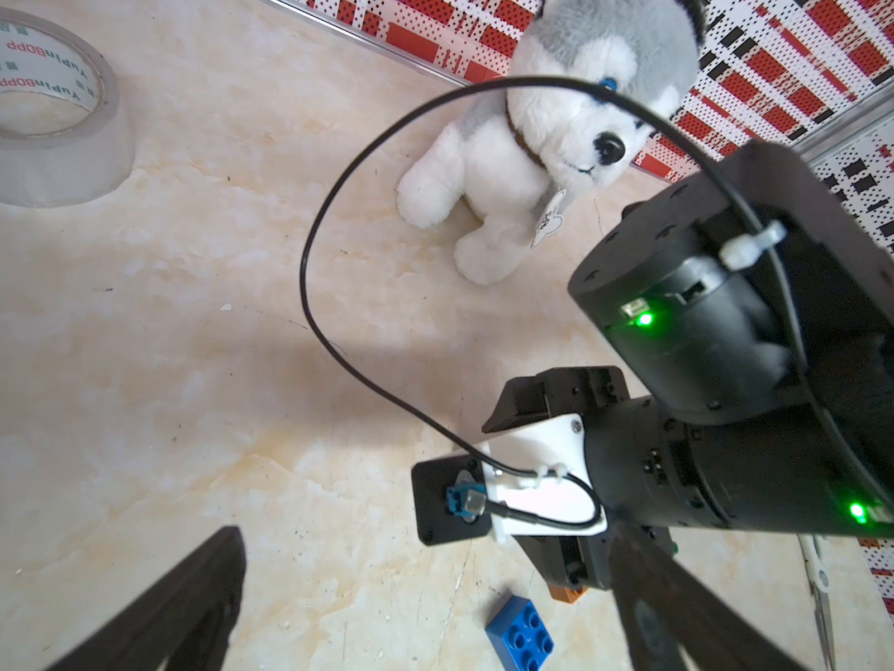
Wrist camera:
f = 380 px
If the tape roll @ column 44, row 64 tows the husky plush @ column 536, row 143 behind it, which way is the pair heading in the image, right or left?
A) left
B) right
A
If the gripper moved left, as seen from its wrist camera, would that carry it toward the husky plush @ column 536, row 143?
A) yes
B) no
B
